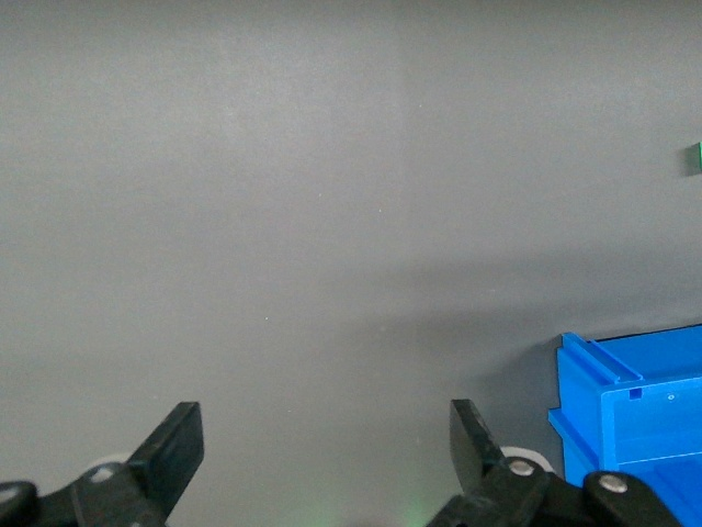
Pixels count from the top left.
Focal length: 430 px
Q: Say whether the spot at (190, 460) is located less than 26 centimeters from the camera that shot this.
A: yes
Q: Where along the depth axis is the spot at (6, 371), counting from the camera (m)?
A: 0.606
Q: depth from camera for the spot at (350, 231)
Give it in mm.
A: 557
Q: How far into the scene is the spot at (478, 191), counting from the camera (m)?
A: 0.543
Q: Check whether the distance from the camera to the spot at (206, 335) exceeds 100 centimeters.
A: no
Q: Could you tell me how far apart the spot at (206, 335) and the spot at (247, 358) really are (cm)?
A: 6.5
